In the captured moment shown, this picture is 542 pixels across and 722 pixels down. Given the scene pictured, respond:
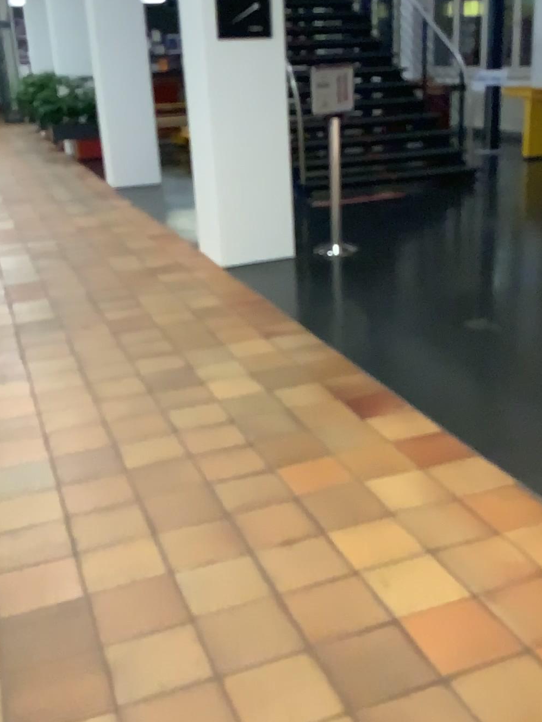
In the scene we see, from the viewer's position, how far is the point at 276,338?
181 inches

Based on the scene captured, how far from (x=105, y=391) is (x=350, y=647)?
2.14 meters

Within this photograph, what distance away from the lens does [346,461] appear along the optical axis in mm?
3243

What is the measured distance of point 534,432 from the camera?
11.1ft

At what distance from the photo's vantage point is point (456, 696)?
204cm

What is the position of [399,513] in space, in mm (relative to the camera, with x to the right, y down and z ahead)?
(429, 511, 2849)

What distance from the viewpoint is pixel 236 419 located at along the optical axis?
144 inches

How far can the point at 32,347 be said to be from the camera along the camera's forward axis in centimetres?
466

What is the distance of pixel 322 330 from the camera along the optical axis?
15.5 ft

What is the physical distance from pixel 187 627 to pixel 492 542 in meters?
0.98

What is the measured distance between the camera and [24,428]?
3717 millimetres

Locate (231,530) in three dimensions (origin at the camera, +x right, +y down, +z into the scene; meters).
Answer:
(-0.13, 0.56, 2.82)

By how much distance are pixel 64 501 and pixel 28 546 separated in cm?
29

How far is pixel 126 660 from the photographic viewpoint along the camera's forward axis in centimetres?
225

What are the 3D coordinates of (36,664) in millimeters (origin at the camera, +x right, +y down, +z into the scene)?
(-606, 786, 2254)
